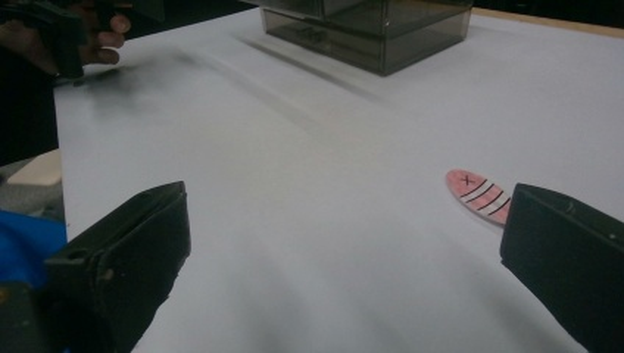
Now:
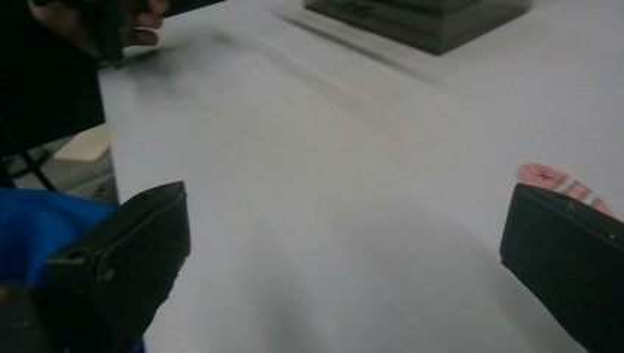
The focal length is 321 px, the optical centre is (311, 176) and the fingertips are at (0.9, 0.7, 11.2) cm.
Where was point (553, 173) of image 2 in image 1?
[474, 177]
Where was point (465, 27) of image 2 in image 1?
[407, 51]
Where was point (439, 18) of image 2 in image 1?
[382, 43]
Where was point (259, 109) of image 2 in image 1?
[216, 125]
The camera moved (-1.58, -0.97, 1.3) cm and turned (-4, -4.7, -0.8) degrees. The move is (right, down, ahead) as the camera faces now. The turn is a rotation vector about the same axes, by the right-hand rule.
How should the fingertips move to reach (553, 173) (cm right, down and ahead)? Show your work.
In image 1: (474, 177)
Lens distortion: small
Corrected for the turn = (474, 177) rotated by (4, 4.7, 0.8) degrees = (509, 157)
Parallax in x = 509 - 553 = -44 px
Pixels from centre = 509 - 311 = 198 px
Depth = (focal length * move right - pixels from centre * move ahead) / parallax = (321 * (-1.58) - 198 * 1.3) / (-44) = (-507.18 - 257.4) / (-44) = -764.58 / (-44) = 17.4 cm
Right of the camera ~ 13.3 cm
Down from the camera ~ -0.1 cm
Offset = (right, down, depth) - fingertips = (13.3, -0.1, 17.4) - (0.9, 0.7, 11.2) = (12.4, -0.8, 6.2) cm
Would closing now pinch that exact spot? no
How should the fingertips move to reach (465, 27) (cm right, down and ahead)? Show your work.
In image 1: (407, 51)
Lens distortion: small
Corrected for the turn = (407, 51) rotated by (4, 4.7, 0.8) degrees = (442, 22)
Parallax in x = 442 - 465 = -23 px
Pixels from centre = 442 - 311 = 131 px
Depth = (focal length * move right - pixels from centre * move ahead) / parallax = (321 * (-1.58) - 131 * 1.3) / (-23) = (-507.18 - 170.3) / (-23) = -677.48 / (-23) = 29.5 cm
Right of the camera ~ 14.3 cm
Down from the camera ~ -13.8 cm
Offset = (right, down, depth) - fingertips = (14.3, -13.8, 29.5) - (0.9, 0.7, 11.2) = (13.4, -14.5, 18.3) cm
Would closing now pinch that exact spot? no
